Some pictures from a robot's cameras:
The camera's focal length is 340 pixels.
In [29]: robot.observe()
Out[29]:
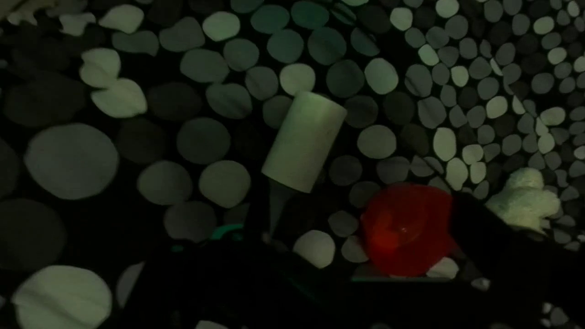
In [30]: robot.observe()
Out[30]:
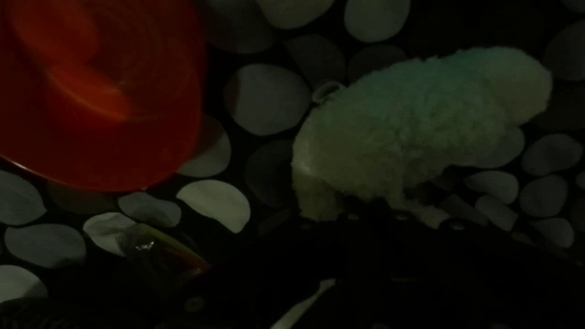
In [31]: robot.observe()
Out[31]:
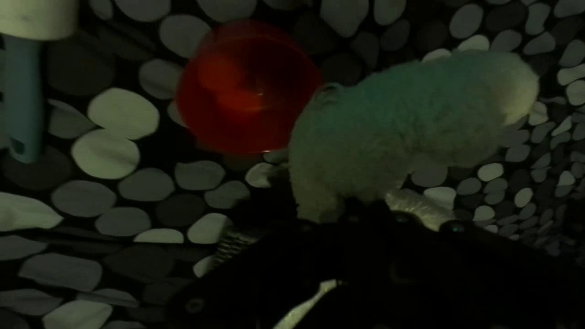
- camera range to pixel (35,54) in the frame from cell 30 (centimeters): 16.6
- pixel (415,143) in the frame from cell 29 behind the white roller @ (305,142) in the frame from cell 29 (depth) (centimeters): 6.2
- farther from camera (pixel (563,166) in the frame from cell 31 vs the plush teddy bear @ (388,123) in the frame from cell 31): pixel (563,166) in the frame from cell 31
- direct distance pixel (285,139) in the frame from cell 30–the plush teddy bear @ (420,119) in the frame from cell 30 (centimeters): 7.6
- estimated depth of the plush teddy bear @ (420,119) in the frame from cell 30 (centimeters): 13.7
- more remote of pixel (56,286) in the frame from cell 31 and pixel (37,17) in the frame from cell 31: pixel (56,286) in the frame from cell 31
